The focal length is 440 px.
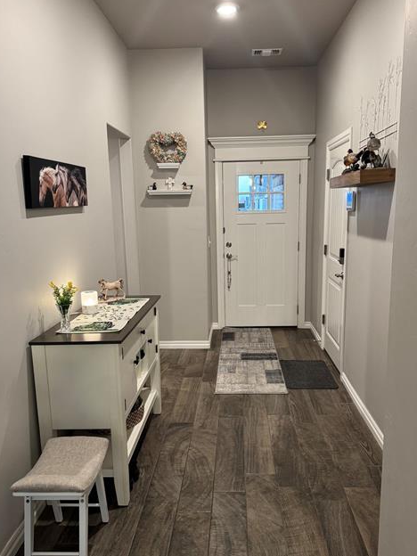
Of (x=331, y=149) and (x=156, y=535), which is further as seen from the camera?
(x=331, y=149)

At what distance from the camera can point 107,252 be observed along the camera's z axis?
3408 mm

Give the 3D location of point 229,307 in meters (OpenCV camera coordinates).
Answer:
(0.25, 0.36, 5.35)

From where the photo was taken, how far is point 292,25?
3.69 m

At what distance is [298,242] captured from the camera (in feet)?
17.0

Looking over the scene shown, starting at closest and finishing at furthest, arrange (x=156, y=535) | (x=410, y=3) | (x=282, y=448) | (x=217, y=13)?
(x=410, y=3)
(x=156, y=535)
(x=282, y=448)
(x=217, y=13)

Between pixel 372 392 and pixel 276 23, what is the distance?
296 centimetres

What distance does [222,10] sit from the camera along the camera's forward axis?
132 inches

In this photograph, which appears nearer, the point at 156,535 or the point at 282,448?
the point at 156,535

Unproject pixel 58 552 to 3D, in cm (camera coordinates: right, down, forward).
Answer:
(-59, 108, 172)

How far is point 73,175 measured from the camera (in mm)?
2691

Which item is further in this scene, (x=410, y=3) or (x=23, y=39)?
(x=23, y=39)

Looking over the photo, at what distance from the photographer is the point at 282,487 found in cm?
233

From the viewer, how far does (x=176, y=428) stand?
303 cm

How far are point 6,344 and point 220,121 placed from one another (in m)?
3.82

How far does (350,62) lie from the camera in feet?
11.3

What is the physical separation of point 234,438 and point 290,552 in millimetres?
1003

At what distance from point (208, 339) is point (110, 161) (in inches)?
79.5

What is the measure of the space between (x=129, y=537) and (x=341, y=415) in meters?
1.74

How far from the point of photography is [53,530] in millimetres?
2070

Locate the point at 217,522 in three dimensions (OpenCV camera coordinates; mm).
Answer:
(45, 1169, 2090)

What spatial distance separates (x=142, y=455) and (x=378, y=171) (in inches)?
86.3

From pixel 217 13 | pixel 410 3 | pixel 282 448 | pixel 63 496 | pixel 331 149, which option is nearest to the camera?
pixel 410 3
